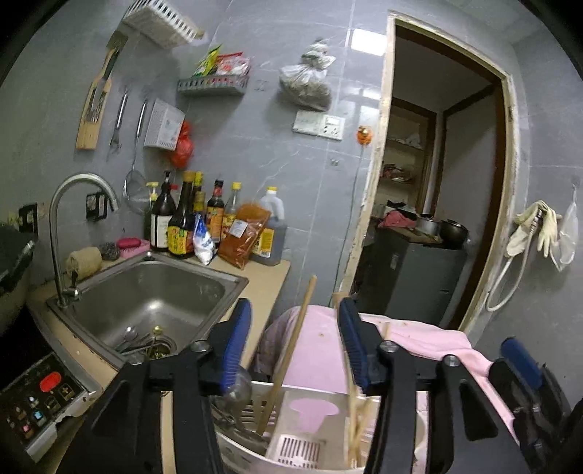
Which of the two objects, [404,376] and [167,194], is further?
[167,194]

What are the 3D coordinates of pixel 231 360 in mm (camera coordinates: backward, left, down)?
(-77, 24, 45)

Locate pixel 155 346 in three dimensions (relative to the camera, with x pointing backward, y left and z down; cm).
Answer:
(-46.7, 36.2, 26.4)

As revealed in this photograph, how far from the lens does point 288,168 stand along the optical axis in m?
0.75

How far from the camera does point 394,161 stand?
1893mm

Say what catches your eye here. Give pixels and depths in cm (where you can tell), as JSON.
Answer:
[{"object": "wooden chopstick", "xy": [292, 350]}, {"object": "white slotted utensil holder", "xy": [299, 419]}, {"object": "cooker control panel", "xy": [36, 400]}, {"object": "open doorway", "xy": [437, 182], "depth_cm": 164.2}, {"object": "curved tap", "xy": [53, 228]}, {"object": "steel sink", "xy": [145, 292], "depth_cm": 56.5}]

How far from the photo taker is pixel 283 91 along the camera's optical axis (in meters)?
0.62

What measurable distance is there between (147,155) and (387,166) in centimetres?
195.0

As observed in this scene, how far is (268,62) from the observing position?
2.117 ft

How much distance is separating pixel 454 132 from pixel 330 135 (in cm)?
152.5

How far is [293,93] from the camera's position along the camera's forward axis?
1.996 feet

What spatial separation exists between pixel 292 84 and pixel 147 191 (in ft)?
1.96

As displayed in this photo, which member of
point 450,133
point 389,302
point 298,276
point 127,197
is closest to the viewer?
point 127,197

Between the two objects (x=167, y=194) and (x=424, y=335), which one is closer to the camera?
(x=424, y=335)

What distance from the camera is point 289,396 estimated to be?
164mm

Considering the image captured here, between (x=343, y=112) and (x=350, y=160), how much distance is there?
184 millimetres

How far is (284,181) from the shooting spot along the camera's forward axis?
0.76 metres

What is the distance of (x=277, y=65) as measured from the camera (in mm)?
647
